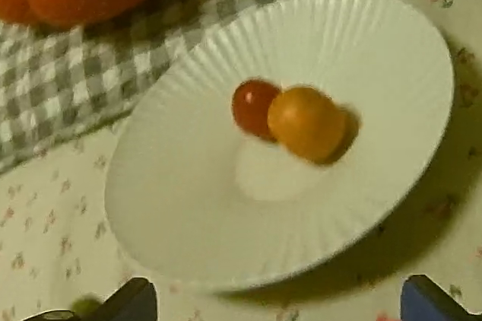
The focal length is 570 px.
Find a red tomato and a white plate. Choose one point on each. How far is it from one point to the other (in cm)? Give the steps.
Red tomato: pixel (251, 101), depth: about 33.7 cm
White plate: pixel (209, 204), depth: about 32.6 cm
Gap in the image plane: about 6.5 cm
Depth gap = 33.7 - 32.6 = 1.1 cm
Total distance = sqrt(gap in the image plane^2 + depth gap^2) = sqrt(6.5^2 + 1.1^2) = 6.6 cm
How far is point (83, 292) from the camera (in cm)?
34.3
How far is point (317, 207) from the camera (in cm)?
29.1
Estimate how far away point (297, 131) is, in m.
0.31
